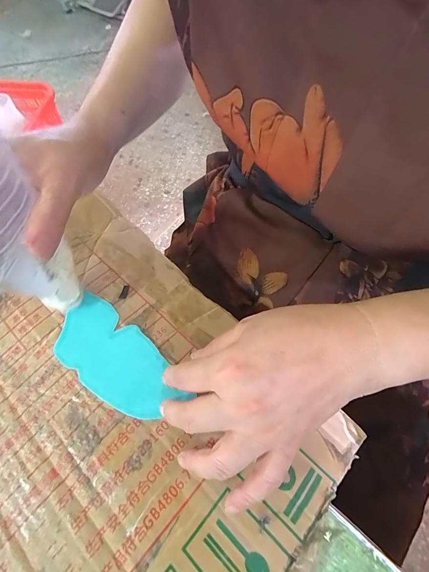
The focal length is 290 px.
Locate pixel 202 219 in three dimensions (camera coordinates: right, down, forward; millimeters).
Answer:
(-17, -92, 404)

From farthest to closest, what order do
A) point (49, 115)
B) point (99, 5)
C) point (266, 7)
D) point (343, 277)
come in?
1. point (99, 5)
2. point (49, 115)
3. point (343, 277)
4. point (266, 7)

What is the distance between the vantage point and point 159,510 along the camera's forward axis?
205 millimetres

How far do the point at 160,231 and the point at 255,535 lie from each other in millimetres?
1155

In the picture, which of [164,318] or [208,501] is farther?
[164,318]

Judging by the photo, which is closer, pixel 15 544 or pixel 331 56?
pixel 331 56

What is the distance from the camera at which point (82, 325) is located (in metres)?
0.272

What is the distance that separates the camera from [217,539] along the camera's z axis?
19.7 cm

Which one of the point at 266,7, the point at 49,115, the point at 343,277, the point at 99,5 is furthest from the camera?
the point at 99,5

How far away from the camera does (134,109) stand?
26.8 cm

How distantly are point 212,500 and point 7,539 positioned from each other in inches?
5.78

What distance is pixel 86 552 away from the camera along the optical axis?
0.198m

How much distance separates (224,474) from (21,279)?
0.189 metres

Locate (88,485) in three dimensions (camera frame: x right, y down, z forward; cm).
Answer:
(-9.3, 14.8, 21.5)

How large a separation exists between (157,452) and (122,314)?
0.123 metres

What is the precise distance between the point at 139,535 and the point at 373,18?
0.331 m

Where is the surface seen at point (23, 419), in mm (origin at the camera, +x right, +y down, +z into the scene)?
(-157, 110, 239)

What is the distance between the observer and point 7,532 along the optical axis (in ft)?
0.678

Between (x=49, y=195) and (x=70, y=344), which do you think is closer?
(x=49, y=195)

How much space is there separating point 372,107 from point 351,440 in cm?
23.6

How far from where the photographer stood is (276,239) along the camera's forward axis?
1.023 ft

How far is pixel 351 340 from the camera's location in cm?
16.6

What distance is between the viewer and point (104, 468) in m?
0.218
